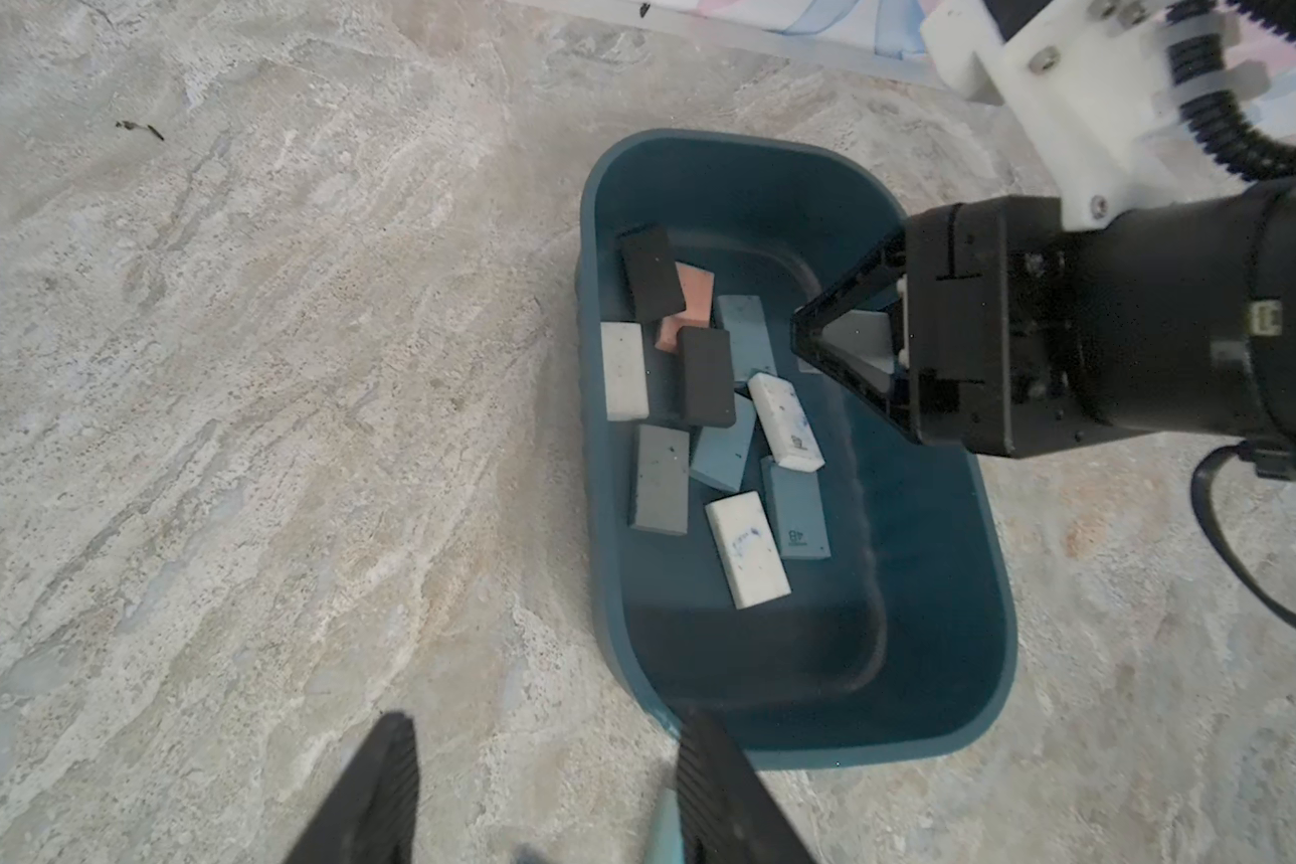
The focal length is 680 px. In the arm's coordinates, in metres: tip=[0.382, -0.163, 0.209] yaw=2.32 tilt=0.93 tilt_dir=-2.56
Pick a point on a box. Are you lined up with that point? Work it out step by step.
Box: at (834, 747)
Spot straight below the gripper: (451, 708)
Error right in the image ≈ 0.123 m
Error up in the image ≈ -0.010 m
Image right, in the arm's axes = (cos(yaw), sin(yaw)) = (cos(2.32), sin(2.32)) = (-0.681, 0.732)
Image up, in the arm's axes = (-sin(yaw), cos(yaw)) = (-0.732, -0.681)
Move = error right × image right + error up × image up = 0.123 × (-0.681, 0.732) + (-0.010) × (-0.732, -0.681) = (-0.076, 0.097) m
Goal = tip + move = (0.382, -0.163) + (-0.076, 0.097) = (0.306, -0.066) m
Distance to move = √((-0.076)² + 0.097²) = 0.123 m
Lined up (within 0.02 m)? 0.123 ≥ 0.02, so no
